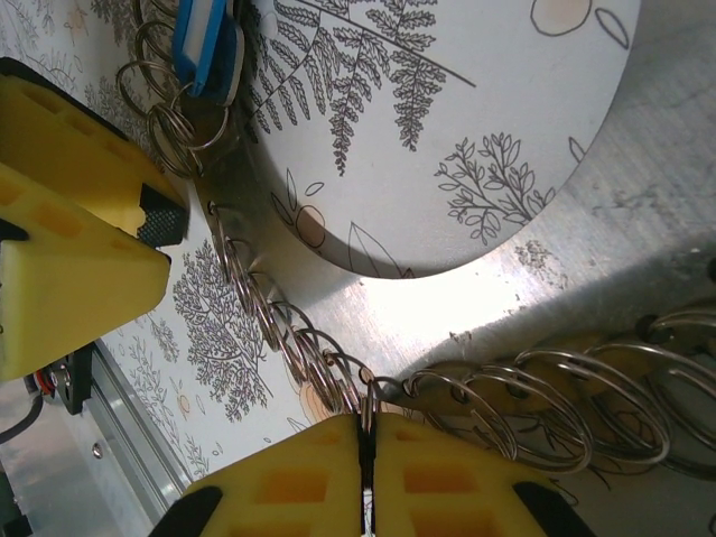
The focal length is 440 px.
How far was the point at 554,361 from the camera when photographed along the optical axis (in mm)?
73

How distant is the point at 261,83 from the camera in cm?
10.9

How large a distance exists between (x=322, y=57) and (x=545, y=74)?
0.160ft

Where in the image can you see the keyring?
(208, 47)

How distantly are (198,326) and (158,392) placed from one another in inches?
2.42

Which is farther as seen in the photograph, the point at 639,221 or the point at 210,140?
the point at 210,140

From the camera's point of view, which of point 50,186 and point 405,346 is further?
point 50,186

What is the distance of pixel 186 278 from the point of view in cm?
15.7

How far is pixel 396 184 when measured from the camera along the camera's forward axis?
8.8 centimetres

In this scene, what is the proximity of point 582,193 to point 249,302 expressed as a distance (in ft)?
0.312

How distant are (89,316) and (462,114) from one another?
0.092 meters

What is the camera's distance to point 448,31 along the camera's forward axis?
7.5 cm

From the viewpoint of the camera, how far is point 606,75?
0.061 meters

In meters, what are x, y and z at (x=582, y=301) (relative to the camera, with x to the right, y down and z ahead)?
(0.036, 0.005, 0.069)

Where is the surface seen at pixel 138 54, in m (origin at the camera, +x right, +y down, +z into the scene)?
(-0.075, -0.073, 0.148)

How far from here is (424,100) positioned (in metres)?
0.081

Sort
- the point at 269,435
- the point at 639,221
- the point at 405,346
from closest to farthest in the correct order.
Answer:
the point at 639,221
the point at 405,346
the point at 269,435

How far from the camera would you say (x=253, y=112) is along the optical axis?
0.372 ft
